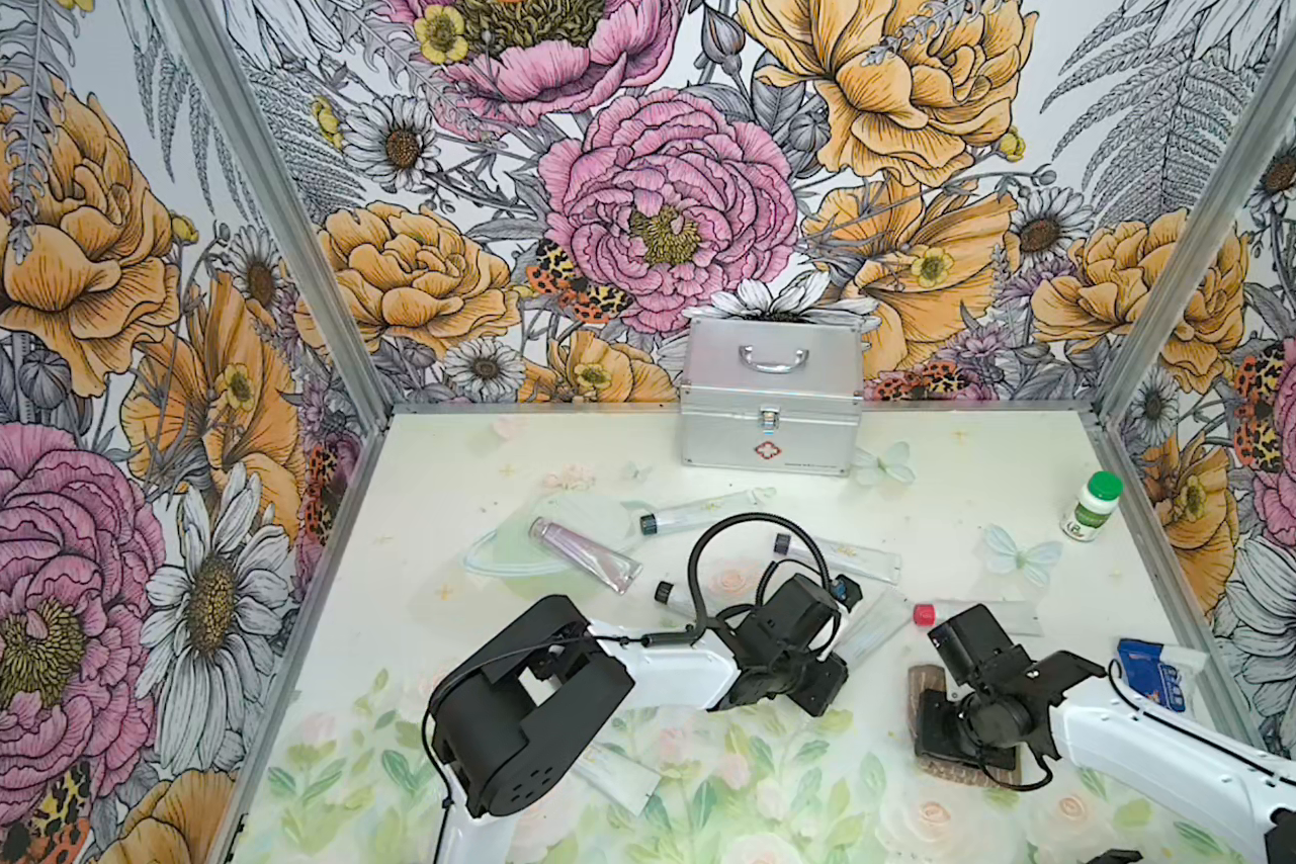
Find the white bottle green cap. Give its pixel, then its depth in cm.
(1097, 500), 101.1 cm
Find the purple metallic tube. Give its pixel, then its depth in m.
(605, 566), 1.040 m
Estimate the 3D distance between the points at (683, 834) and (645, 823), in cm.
4.3
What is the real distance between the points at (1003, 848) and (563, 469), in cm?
75.3
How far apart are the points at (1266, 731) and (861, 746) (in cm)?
50.5
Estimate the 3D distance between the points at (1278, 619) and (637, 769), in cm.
77.7
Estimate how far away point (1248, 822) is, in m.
0.465
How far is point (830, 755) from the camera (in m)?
0.885
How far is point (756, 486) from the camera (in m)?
1.139
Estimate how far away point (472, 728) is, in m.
0.510
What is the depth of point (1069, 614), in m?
1.002
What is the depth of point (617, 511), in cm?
110.8
